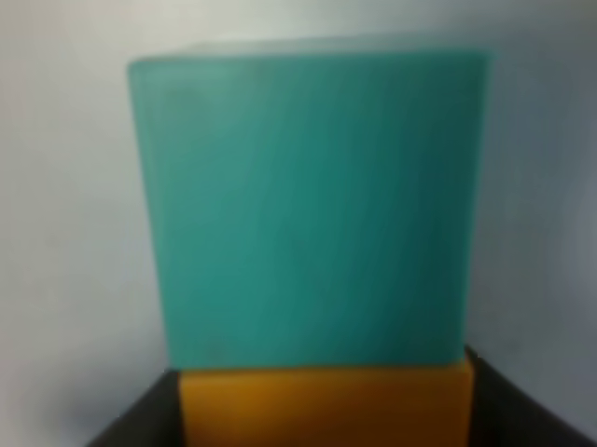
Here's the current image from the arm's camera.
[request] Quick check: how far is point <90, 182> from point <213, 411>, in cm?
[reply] 6.1
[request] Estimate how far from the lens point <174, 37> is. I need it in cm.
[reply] 11.6
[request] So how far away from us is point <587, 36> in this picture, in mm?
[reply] 113
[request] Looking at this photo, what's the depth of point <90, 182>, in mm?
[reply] 123
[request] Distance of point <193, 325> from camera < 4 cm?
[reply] Nope
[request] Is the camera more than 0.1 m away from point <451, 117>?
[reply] Nope
